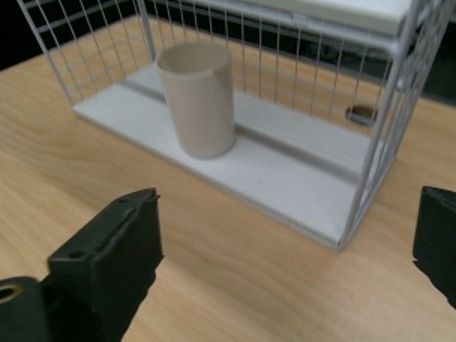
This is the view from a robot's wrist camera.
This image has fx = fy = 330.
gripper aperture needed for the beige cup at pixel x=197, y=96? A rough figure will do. The beige cup at pixel x=197, y=96: about 0.07 meters.
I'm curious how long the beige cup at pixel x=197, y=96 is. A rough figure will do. I'd say 0.12 meters.
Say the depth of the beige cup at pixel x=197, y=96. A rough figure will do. Maybe 0.30 meters.
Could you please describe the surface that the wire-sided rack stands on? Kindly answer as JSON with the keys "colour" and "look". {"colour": "light brown", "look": "wood grain"}
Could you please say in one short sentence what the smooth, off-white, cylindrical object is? It is a plain cup.
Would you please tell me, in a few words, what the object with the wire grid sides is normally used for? Storing or organizing items
